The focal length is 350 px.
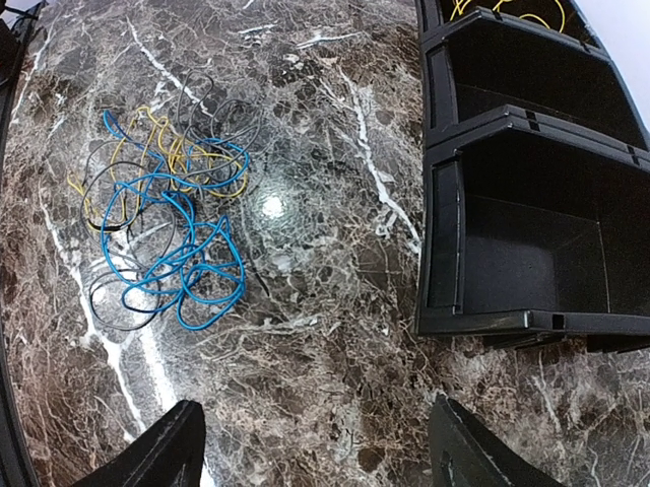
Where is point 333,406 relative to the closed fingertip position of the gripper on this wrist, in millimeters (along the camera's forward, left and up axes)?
(96, -10, -43)

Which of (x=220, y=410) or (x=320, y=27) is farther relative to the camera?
(x=320, y=27)

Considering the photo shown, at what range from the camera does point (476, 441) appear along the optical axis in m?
0.060

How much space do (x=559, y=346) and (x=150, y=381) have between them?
0.277m

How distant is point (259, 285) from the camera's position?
0.217 meters

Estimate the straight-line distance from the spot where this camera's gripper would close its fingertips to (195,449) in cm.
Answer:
3.6

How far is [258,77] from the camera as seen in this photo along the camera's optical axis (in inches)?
11.32

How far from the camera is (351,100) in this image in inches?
10.79

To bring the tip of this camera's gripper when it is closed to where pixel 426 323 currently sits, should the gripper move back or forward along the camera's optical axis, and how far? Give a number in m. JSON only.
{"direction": "forward", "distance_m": 0.079}

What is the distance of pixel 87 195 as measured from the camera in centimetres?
24.7

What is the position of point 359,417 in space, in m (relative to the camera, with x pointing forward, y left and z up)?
(0.186, -0.025, -0.102)

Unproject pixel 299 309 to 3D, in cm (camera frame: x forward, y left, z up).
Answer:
(21.1, 1.0, -4.0)

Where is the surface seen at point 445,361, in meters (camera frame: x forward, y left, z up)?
(0.197, -0.080, -0.072)

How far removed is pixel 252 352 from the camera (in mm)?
202

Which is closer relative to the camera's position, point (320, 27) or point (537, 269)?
point (537, 269)

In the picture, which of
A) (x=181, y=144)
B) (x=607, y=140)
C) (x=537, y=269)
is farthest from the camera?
(x=181, y=144)

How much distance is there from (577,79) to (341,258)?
27.0cm

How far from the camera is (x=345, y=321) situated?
0.684ft

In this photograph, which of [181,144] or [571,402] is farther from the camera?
[181,144]

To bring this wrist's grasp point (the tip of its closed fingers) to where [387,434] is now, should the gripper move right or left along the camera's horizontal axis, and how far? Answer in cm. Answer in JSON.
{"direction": "right", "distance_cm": 4.2}

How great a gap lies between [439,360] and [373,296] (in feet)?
0.191

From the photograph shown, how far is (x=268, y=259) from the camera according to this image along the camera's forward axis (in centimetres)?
22.4

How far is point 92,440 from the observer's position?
17.7 cm

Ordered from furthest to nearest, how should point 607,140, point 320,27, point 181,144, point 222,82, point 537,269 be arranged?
point 320,27 > point 222,82 > point 181,144 > point 537,269 > point 607,140

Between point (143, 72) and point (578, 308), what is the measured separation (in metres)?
0.445

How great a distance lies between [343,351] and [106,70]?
37.7 centimetres

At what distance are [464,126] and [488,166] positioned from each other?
3.0cm
